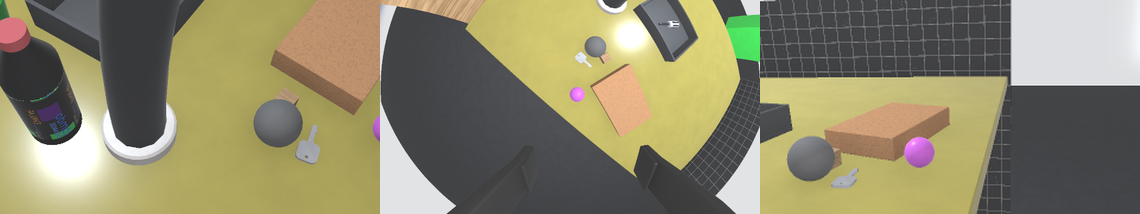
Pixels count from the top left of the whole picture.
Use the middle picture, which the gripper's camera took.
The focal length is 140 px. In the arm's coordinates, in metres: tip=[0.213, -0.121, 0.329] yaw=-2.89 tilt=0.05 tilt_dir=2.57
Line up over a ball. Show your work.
Ball: at (577, 94)
Spot straight below the gripper: (573, 88)
Offset right in the picture ≈ 0.007 m
Offset up in the picture ≈ -0.012 m
Picture right, in the arm's axes = (cos(yaw), sin(yaw)) = (cos(-2.89), sin(-2.89)) = (-0.969, -0.249)
Picture up, in the arm's axes = (-sin(yaw), cos(yaw)) = (0.249, -0.969)
Move = offset right * picture right + offset up * picture up = 0.007 * (-0.969, -0.249) + (-0.012) * (0.249, -0.969) = (-0.010, 0.010) m
Target = tip + move = (0.213, -0.121) + (-0.010, 0.010) = (0.203, -0.111) m
Length of the move = sqrt((-0.010)^2 + 0.010^2) = 0.014 m
Lined up already (within 0.02 m)? 0.014 < 0.02, so yes
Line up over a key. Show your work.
Key: at (582, 58)
Spot straight below the gripper: (573, 88)
Offset right in the picture ≈ 0.023 m
Offset up in the picture ≈ 0.081 m
Picture right, in the arm's axes = (cos(yaw), sin(yaw)) = (cos(-2.89), sin(-2.89)) = (-0.969, -0.249)
Picture up, in the arm's axes = (-sin(yaw), cos(yaw)) = (0.249, -0.969)
Move = offset right * picture right + offset up * picture up = 0.023 * (-0.969, -0.249) + 0.081 * (0.249, -0.969) = (-0.002, -0.084) m
Target = tip + move = (0.213, -0.121) + (-0.002, -0.084) = (0.211, -0.205) m
Length of the move = sqrt((-0.002)^2 + (-0.084)^2) = 0.084 m
Lined up already (within 0.02 m)? 0.084 >= 0.02, so no
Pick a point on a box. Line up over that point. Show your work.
Box: at (622, 99)
Spot straight below the gripper: (573, 88)
Offset right in the picture ≈ 0.136 m
Offset up in the picture ≈ -0.026 m
Picture right, in the arm's axes = (cos(yaw), sin(yaw)) = (cos(-2.89), sin(-2.89)) = (-0.969, -0.249)
Picture up, in the arm's axes = (-sin(yaw), cos(yaw)) = (0.249, -0.969)
Move = offset right * picture right + offset up * picture up = 0.136 * (-0.969, -0.249) + (-0.026) * (0.249, -0.969) = (-0.138, -0.009) m
Target = tip + move = (0.213, -0.121) + (-0.138, -0.009) = (0.075, -0.130) m
Length of the move = sqrt((-0.138)^2 + (-0.009)^2) = 0.138 m
Lined up already (within 0.02 m)? 0.138 >= 0.02, so no
